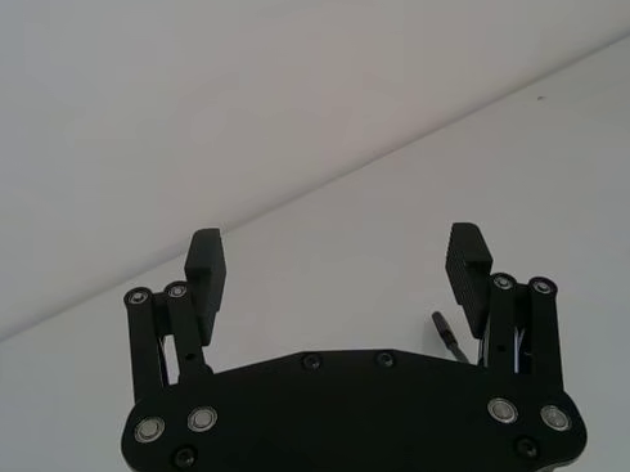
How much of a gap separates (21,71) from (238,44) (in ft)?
0.601

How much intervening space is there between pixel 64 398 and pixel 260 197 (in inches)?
10.83

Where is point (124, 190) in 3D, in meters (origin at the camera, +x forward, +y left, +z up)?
(0.481, 0.182, 0.043)

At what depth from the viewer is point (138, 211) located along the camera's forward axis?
498 mm

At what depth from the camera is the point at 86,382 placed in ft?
1.546

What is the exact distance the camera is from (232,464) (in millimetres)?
105

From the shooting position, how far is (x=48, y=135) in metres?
0.423

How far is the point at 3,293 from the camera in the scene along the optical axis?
474mm

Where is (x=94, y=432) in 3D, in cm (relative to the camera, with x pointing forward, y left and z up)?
(43.0, 18.4, -16.4)

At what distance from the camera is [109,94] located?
17.30 inches

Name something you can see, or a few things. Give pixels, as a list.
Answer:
- plug [449, 332]

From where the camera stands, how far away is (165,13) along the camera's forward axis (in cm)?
42.9

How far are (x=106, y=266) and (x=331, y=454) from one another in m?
0.454

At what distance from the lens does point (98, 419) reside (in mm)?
440

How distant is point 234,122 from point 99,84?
0.134m
